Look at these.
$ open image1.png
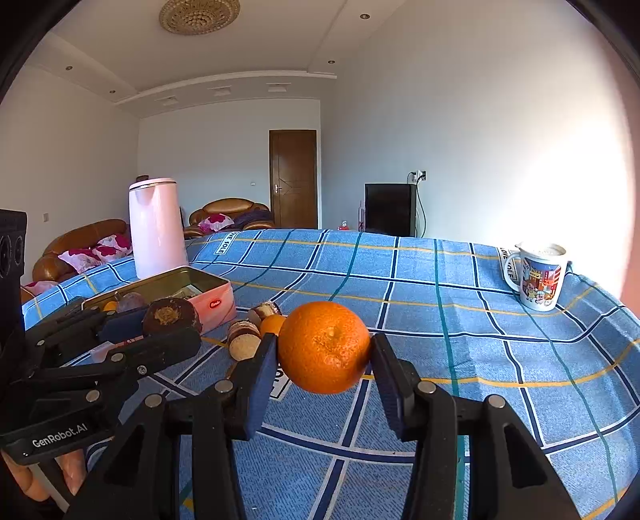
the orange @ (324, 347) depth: 103 mm
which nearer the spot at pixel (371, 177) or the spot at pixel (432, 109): The spot at pixel (432, 109)
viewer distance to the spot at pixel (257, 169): 4027 mm
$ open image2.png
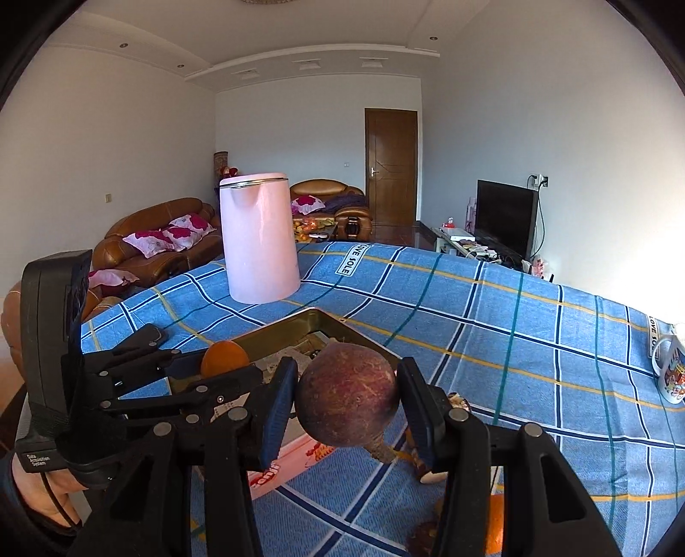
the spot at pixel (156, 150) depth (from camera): 2402 mm
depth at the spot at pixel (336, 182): 3743 mm
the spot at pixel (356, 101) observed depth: 3447 mm
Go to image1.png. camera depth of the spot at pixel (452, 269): 401 mm
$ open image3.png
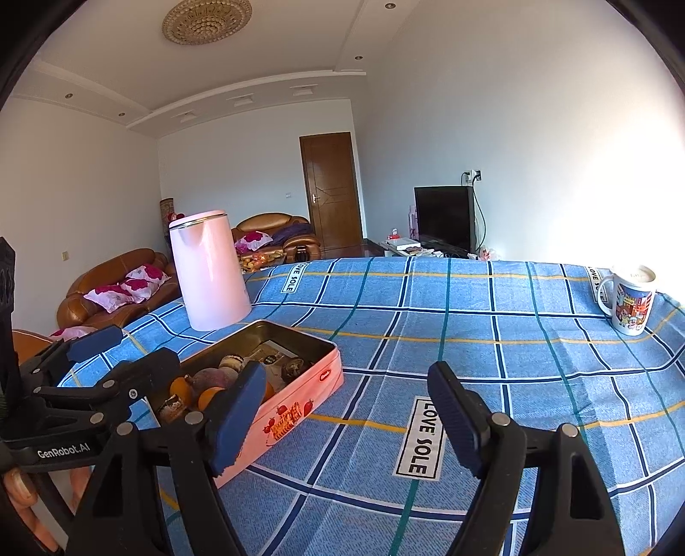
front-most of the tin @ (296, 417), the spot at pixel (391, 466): The spot at pixel (391, 466)
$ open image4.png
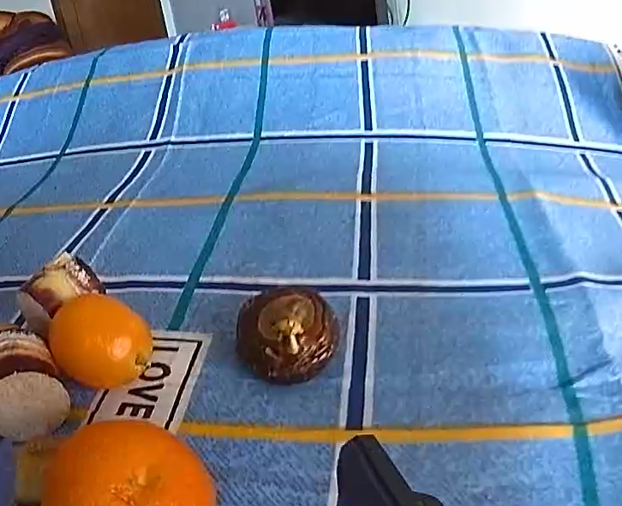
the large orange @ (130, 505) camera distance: 109 mm
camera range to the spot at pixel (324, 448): 161 mm
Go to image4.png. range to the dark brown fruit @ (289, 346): 178 mm
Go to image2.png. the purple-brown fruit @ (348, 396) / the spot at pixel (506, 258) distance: 1789 mm
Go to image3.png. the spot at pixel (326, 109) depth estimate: 3721 mm
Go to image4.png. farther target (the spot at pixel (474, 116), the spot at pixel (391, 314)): The spot at pixel (474, 116)
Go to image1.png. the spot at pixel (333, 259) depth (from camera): 467 mm
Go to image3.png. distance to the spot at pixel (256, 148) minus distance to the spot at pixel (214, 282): 3265 mm
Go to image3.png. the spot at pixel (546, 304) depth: 347 mm
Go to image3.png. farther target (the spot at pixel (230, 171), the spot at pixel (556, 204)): The spot at pixel (230, 171)
